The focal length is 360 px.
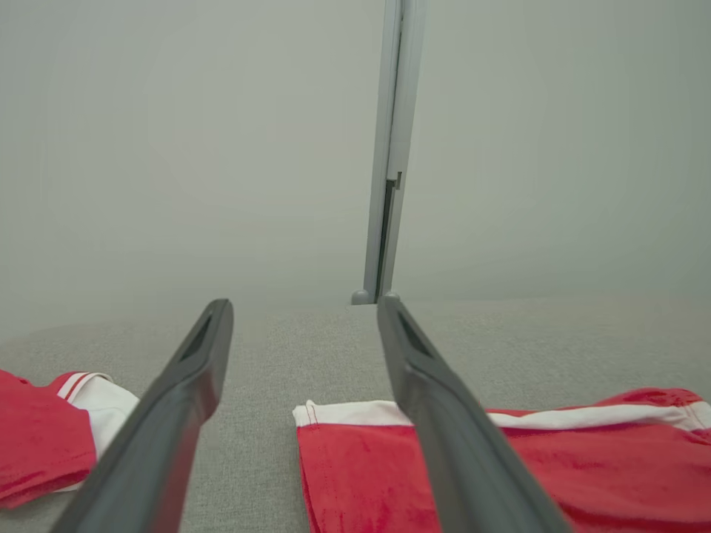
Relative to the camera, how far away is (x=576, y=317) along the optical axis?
1.672 feet

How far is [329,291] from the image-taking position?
2.716 feet

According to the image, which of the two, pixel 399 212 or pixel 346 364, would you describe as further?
pixel 399 212

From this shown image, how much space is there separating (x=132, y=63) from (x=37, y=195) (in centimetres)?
31.2

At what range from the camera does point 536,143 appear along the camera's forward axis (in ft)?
2.508

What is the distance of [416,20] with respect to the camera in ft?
2.130

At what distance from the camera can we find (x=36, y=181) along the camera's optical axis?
61.5cm

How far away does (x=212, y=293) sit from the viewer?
77.1cm

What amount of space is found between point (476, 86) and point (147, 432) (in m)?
0.782

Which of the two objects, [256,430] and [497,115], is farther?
[497,115]

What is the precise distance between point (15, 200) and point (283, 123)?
53.6cm

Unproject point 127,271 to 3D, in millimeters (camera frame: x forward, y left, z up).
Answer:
(716, 481, -10)

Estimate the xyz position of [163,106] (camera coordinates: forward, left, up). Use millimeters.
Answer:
(621, 341, 286)

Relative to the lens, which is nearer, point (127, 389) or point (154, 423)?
point (154, 423)

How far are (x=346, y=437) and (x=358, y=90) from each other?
2.020ft

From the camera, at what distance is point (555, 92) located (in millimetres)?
730

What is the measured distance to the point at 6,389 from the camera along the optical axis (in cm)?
24.1

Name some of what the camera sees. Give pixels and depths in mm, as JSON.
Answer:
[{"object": "garment", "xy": [544, 466], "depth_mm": 246}]
